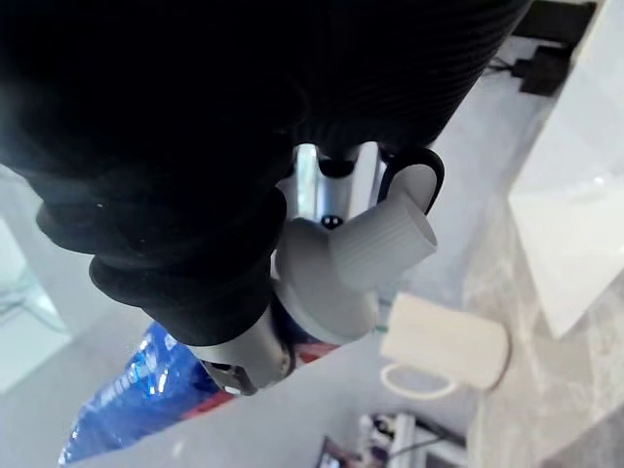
**Give the pixel coordinates of a white cap.**
(375, 250)

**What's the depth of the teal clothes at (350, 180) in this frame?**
I can't tell, because I don't see any teal clothes.

